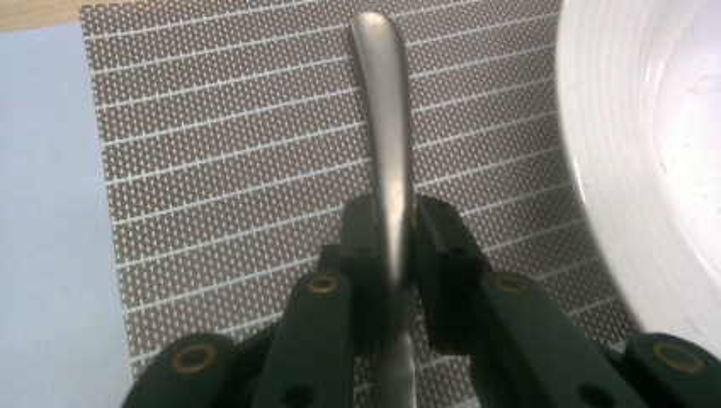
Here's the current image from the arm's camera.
Point 420,191 sits 4 inches from the camera.
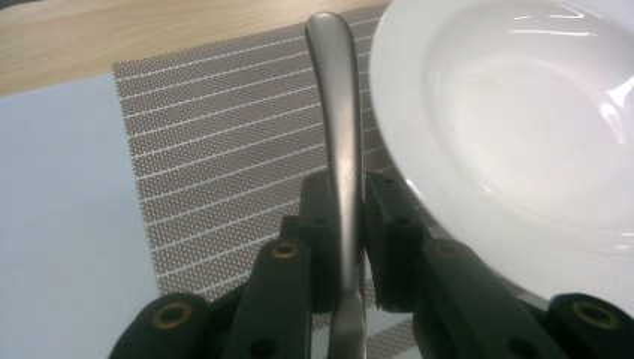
Point 379,310 sits 6 inches from the camera.
